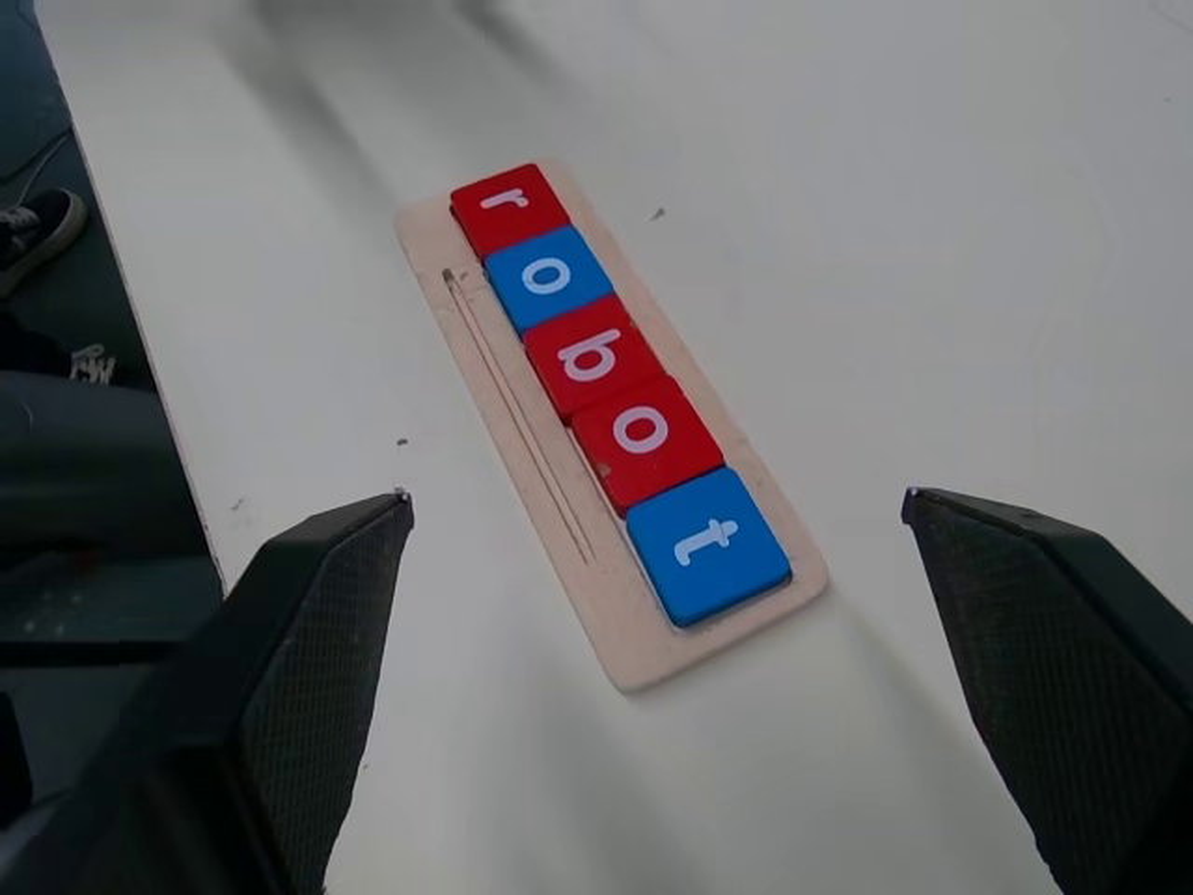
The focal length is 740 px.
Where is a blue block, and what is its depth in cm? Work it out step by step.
Position in the image: (711, 550)
Edges: (679, 487), (735, 603)
Size in pixels = √((735 − 679)² + (603 − 487)²) = 129 px
Physical size ≈ 3.2 cm
Distance = focal length × physical size / size in pixels = 740 × 3.2 / 129 = 18.4 cm
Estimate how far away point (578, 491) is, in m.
0.198
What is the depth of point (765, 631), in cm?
18.0
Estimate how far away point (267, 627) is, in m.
0.064
